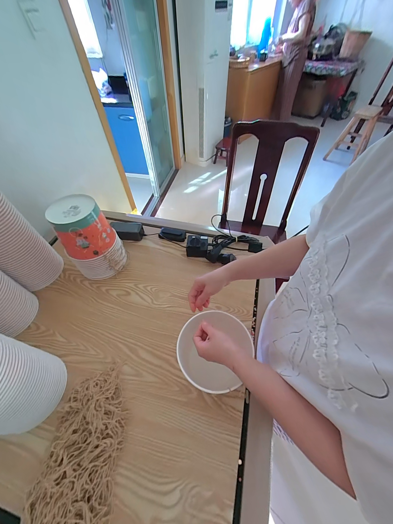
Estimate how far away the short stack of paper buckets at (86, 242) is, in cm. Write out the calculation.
Endpoints: (61, 197), (113, 275)
Actual size ≈ 30.0 cm
Size in pixels = √((113 − 61)² + (275 − 197)²) = 94 px
Focal length ≈ 200 px
Distance from the camera = focal length × actual size ÷ size in pixels = 200 × 30.0 ÷ 94 = 63.8 cm
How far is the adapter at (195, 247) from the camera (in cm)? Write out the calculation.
Endpoints: (197, 235), (197, 257)
Actual size ≈ 8.4 cm
Size in pixels = 257 − 235 = 22 px
Distance from the camera = focal length × actual size ÷ size in pixels = 200 × 8.4 ÷ 22 = 76.4 cm
